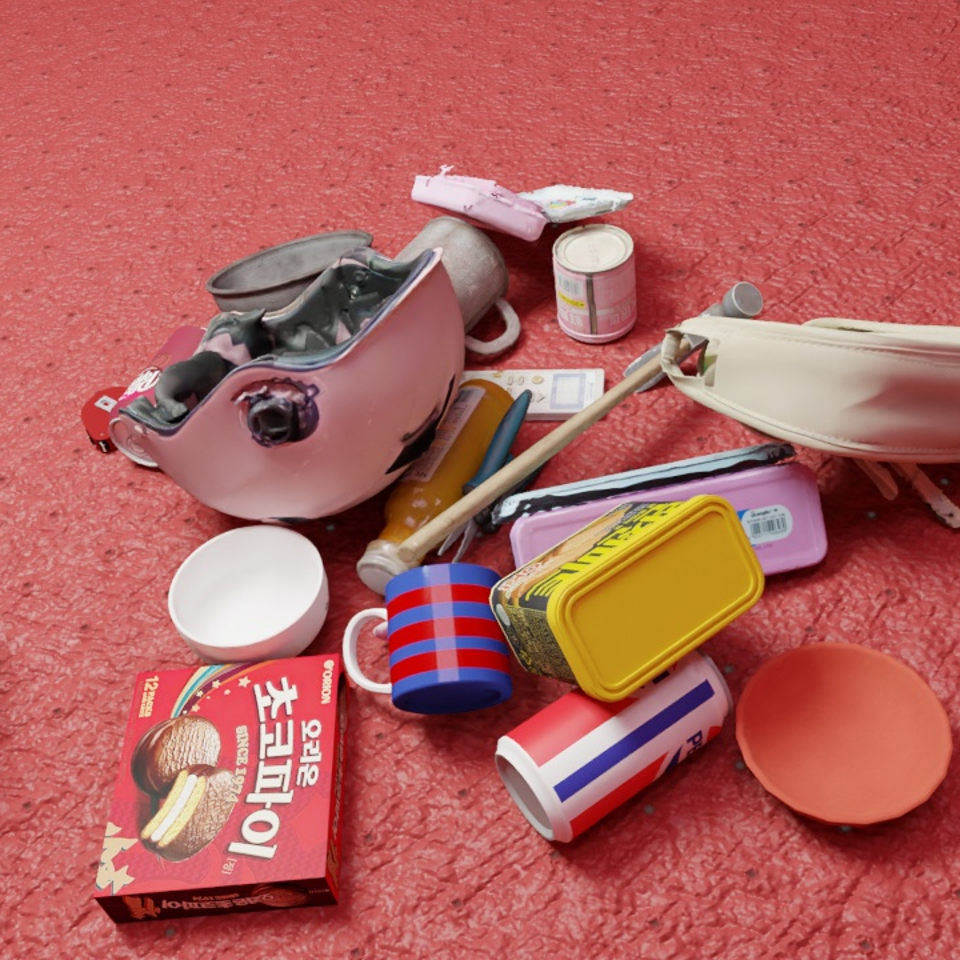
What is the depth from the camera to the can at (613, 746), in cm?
72.4
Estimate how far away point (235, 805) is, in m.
0.73
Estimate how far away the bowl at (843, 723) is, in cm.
72.3
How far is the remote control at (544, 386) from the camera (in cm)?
98.0
